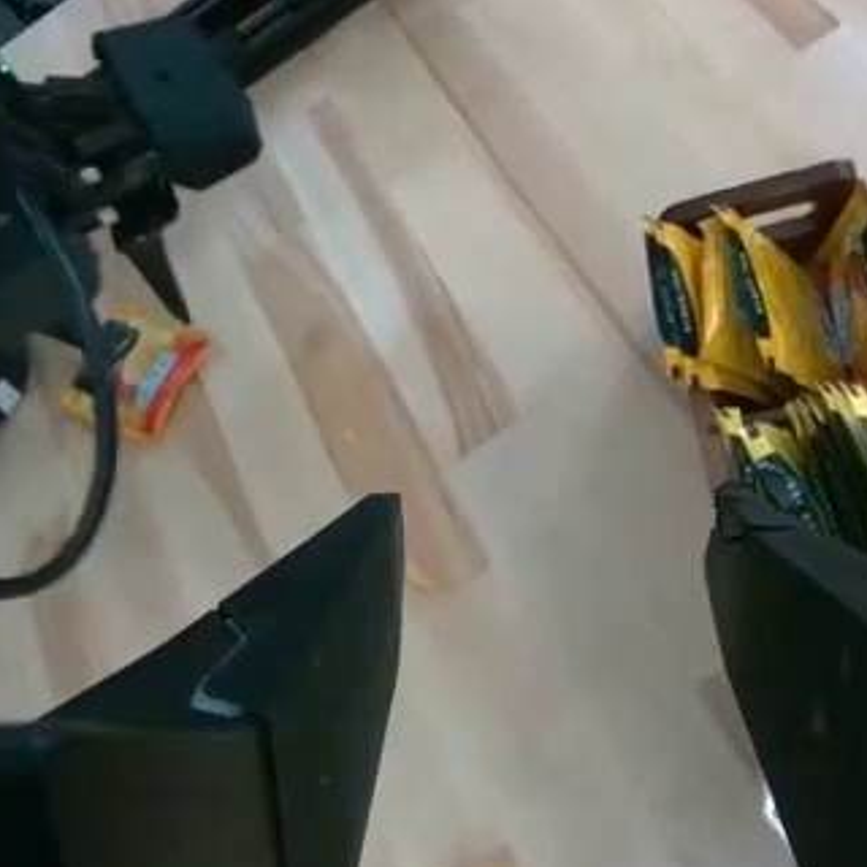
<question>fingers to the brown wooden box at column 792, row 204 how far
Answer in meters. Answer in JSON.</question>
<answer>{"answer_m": 0.239}</answer>
